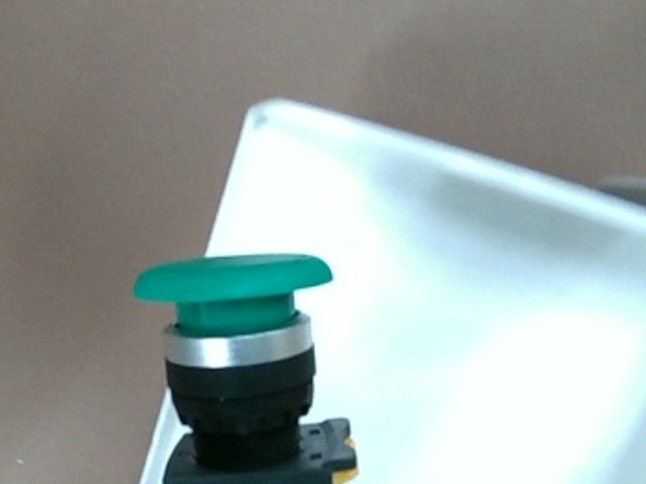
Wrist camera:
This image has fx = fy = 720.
Q: What is the depth value of the spot at (x=241, y=40)? Give it in mm. A rough figure will do.
A: About 308 millimeters.
Q: Tell me the distance between the camera and the spot at (x=395, y=267). Give it in mm. A rough figure will do.
A: About 309 millimeters.
Q: Estimate how far from the lens the spot at (x=375, y=425) is. Give it in mm. A rough figure will do.
A: About 314 millimeters.
Q: depth of the spot at (x=107, y=200)
Give it in mm. A rough figure will do.
A: About 318 millimeters.
Q: Depth estimate for the spot at (x=103, y=304), please. Give it in mm. A rough figure will do.
A: About 325 millimeters.
